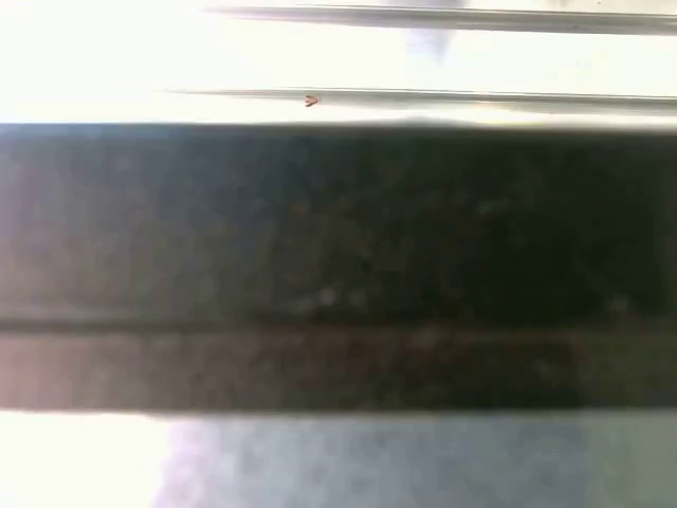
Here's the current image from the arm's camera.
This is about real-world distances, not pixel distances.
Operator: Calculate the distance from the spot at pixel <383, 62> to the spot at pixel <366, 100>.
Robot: 1.9 centimeters
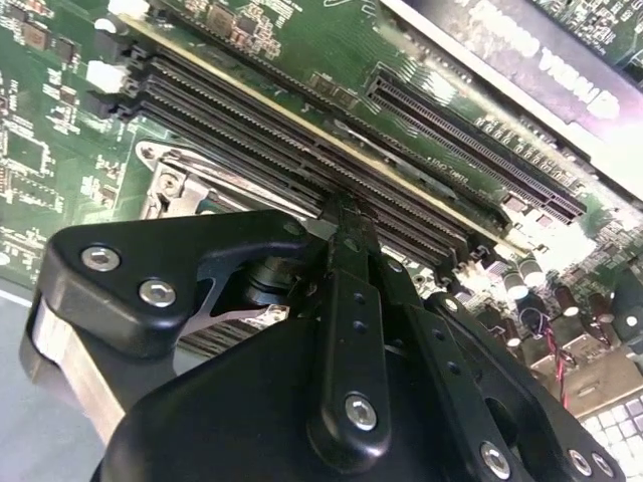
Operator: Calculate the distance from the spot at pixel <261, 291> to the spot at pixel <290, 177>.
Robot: 5.8 centimeters
